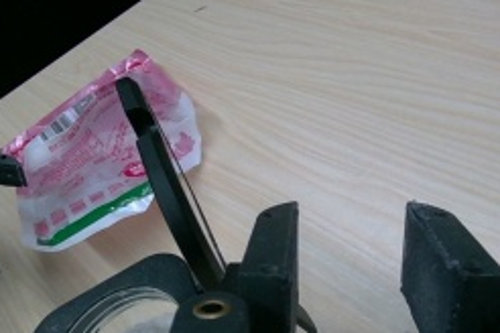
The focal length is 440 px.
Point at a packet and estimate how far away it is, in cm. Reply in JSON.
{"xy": [86, 189], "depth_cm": 29.9}
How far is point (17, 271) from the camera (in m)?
0.322
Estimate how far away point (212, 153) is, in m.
0.347
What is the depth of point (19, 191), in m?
0.344
